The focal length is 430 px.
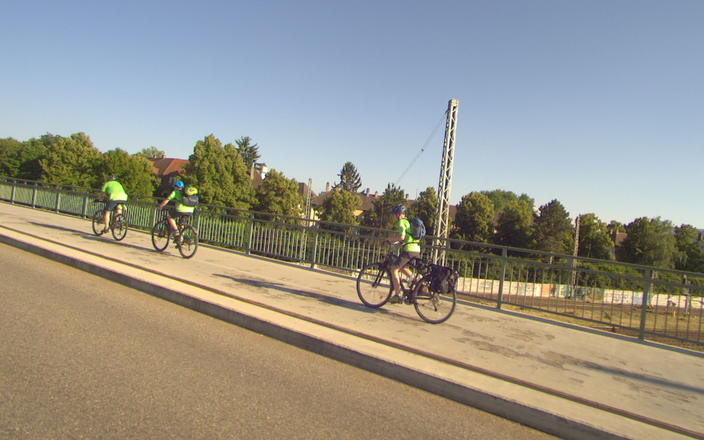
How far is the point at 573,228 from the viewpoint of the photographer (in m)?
76.5

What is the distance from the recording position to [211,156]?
235 feet

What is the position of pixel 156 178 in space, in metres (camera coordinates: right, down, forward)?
(-32.87, -6.83, 74.72)

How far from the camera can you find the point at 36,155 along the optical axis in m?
77.6

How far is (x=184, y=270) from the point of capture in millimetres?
8453

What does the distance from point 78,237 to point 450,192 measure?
1458 cm

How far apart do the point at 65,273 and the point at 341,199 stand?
70448 millimetres

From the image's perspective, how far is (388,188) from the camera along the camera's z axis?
6811 centimetres

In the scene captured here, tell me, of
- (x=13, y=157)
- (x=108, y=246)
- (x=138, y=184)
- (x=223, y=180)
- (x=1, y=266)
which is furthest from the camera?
(x=13, y=157)

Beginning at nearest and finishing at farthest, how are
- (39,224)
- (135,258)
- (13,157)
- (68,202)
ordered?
(135,258), (39,224), (68,202), (13,157)

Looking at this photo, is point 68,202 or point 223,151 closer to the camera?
point 68,202

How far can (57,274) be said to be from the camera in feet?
24.7

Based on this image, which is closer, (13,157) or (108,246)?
(108,246)

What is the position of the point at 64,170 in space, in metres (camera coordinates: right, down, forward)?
(-44.88, -7.39, 70.14)

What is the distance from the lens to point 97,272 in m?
7.85

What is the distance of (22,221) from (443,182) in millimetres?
15850

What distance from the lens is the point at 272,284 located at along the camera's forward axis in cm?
800

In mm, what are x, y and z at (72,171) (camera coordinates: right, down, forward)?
(-37435, -6226, 60115)

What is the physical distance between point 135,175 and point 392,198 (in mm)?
37002

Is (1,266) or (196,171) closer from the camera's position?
(1,266)

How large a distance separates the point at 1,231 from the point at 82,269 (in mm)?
4566

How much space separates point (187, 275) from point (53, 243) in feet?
14.2

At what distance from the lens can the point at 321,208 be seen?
3097 inches
